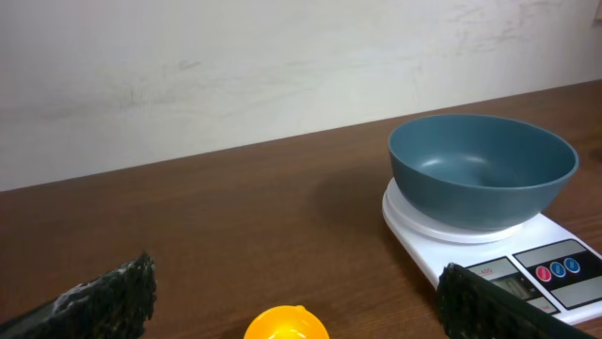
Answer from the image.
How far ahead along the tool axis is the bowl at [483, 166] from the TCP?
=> 264 millimetres in the pointing direction.
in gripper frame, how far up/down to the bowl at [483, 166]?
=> The up/down move of the end effector in its own frame that lines it up with the bowl at [483, 166] is 87 millimetres down.
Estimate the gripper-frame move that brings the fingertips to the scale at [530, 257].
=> Go 212 millimetres right, 124 millimetres down and 146 millimetres forward.
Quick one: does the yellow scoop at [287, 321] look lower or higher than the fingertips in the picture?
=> The yellow scoop at [287, 321] is lower in the picture.
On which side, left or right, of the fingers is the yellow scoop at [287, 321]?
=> Should be left.
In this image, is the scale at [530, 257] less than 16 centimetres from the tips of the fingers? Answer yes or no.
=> No
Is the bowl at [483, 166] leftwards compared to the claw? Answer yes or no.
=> No
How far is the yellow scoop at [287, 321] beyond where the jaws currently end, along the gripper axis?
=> Still 96 millimetres.
